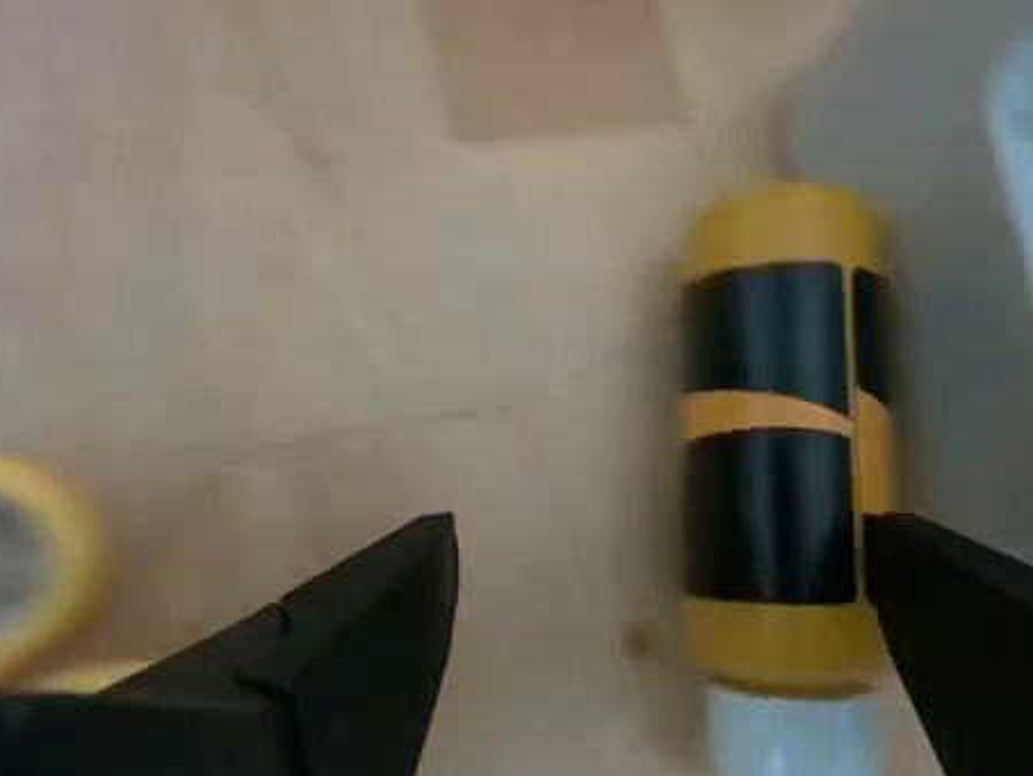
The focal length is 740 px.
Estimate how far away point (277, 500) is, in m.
0.110
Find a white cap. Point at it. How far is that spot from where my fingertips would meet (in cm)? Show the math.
Where the fingertips would meet: pixel (661, 539), depth ≈ 10.9 cm
White cap: pixel (796, 745), depth ≈ 10.7 cm
Forward = object depth − fingertip depth = 10.7 − 10.9 = -0.2 cm
Right of the fingertips ≈ 2.0 cm
Down from the fingertips ≈ 3.0 cm
Straight-line distance = √(forward² + right² + down²) = √((-0.2)² + 2.0² + 3.0²) = 3.6 cm
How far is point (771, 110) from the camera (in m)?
0.144
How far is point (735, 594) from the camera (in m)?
0.104
